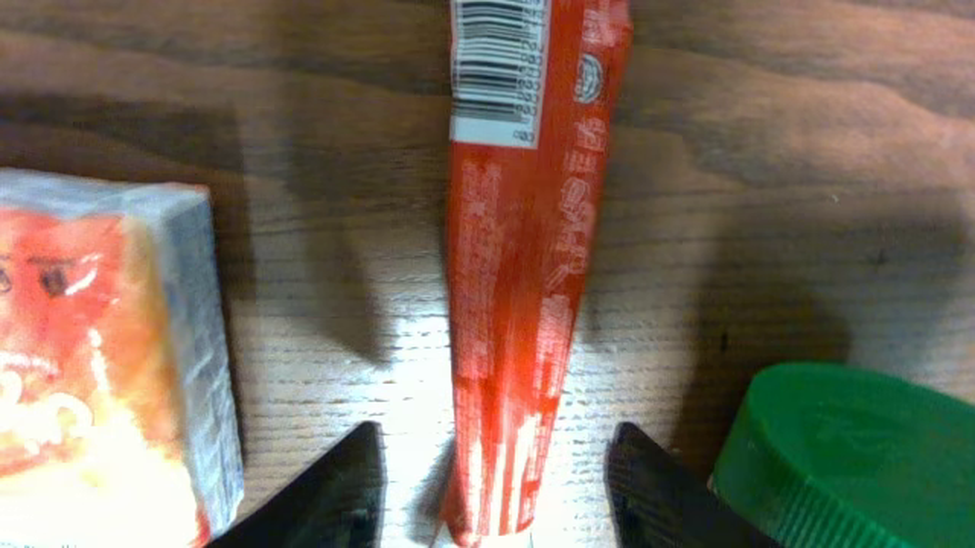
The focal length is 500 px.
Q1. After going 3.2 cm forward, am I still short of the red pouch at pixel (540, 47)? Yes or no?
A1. no

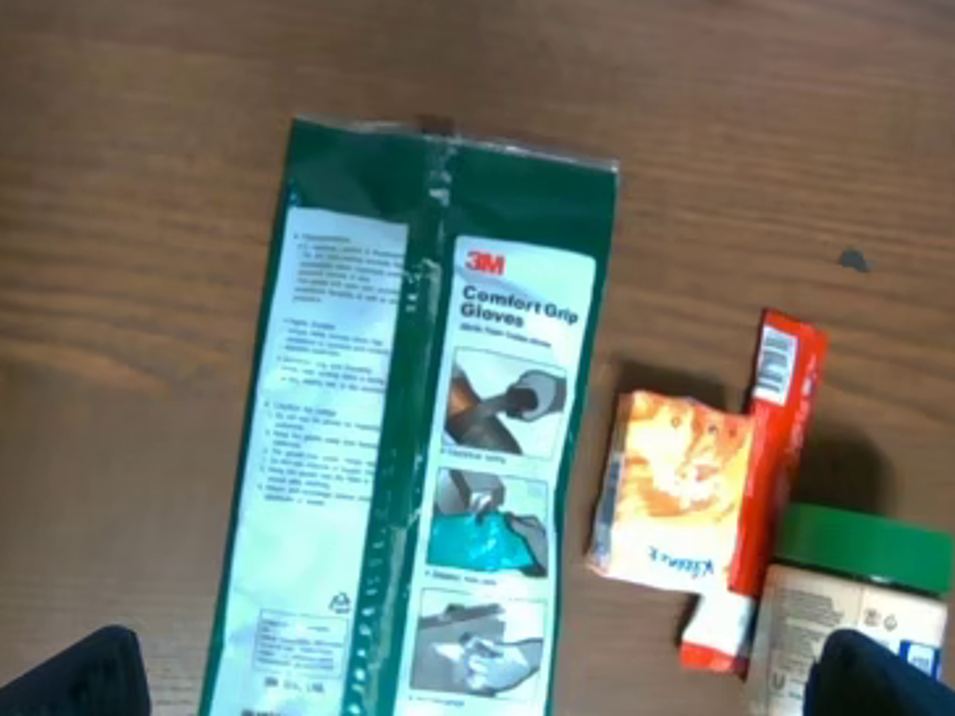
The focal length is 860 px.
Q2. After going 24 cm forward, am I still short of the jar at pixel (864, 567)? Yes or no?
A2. no

